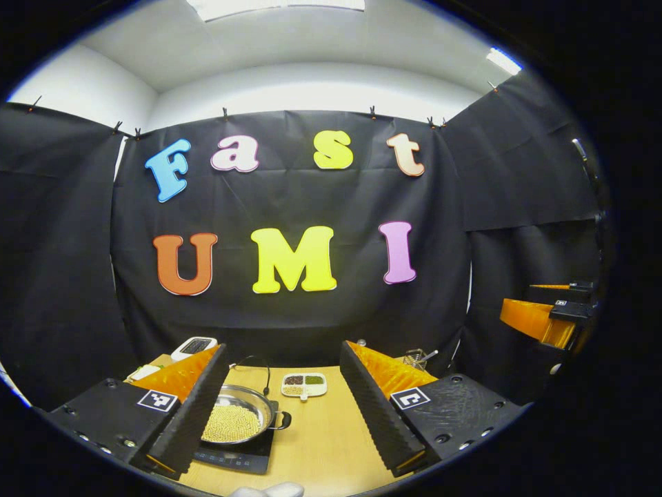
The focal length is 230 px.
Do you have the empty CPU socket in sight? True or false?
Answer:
False.
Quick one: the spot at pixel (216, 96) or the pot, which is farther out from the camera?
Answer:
The spot at pixel (216, 96).
